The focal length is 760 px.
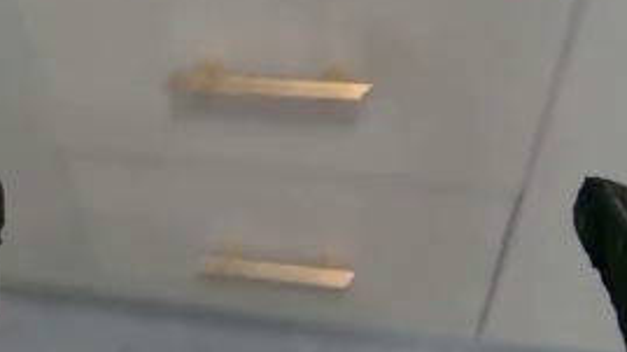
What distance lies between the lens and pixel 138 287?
2.860 ft

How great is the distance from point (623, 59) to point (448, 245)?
24.7 centimetres

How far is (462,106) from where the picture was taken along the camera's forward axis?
62.4 centimetres

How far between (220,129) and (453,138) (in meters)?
0.197

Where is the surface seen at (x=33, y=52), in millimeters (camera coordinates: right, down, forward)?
(-232, -102, 616)

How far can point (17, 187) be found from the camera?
29.34 inches

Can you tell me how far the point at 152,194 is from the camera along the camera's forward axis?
0.734 meters

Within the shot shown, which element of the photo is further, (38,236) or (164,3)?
(38,236)

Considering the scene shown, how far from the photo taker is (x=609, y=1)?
21.72 inches

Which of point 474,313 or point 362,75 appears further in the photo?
point 474,313

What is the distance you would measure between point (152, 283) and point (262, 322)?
14.2 centimetres

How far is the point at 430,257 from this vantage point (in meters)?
0.772

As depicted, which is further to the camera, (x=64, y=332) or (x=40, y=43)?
(x=64, y=332)

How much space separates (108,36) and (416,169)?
28.4 cm

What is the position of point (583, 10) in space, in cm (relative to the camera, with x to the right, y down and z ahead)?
(18.6, -11.4, 55.7)

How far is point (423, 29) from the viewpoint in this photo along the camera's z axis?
577mm

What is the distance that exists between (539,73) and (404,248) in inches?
9.28

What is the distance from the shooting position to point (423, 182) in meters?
0.693

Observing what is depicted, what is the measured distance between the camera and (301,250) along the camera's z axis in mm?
778

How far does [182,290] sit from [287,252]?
0.159 metres

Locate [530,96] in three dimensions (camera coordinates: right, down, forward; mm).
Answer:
(165, -61, 614)
